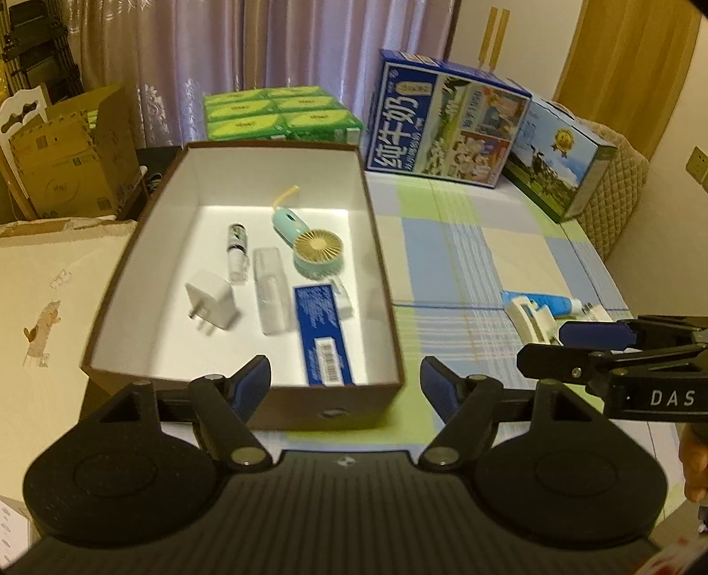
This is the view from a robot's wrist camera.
Q: Give the depth of the spot at 202,21 relative to the camera.
(A) 27.0 in
(B) 38.7 in
(C) 18.8 in
(D) 13.1 in
A: (B) 38.7 in
Q: Give the depth of the spot at 441,407 relative to the camera.
(A) 4.4 in
(B) 7.4 in
A: (A) 4.4 in
Q: Give the depth of the spot at 437,320 relative to the camera.
(A) 10.3 in
(B) 15.9 in
A: (B) 15.9 in
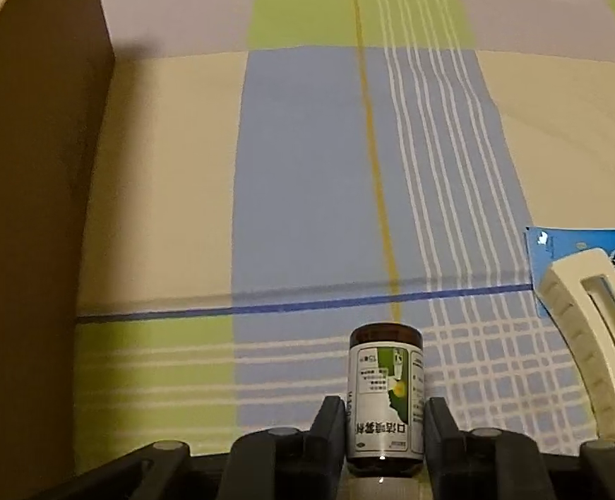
Q: Give the depth of the spot at 194,27 relative to the camera.
(A) 12.9 in
(B) 1.8 in
(C) 6.7 in
(D) 3.5 in
A: (A) 12.9 in
Q: Give the depth of the spot at 453,291 relative to the camera.
(A) 9.0 in
(B) 18.9 in
A: (A) 9.0 in
Q: Give the depth of the spot at 11,251 relative to the camera.
(A) 6.4 in
(B) 3.6 in
A: (A) 6.4 in
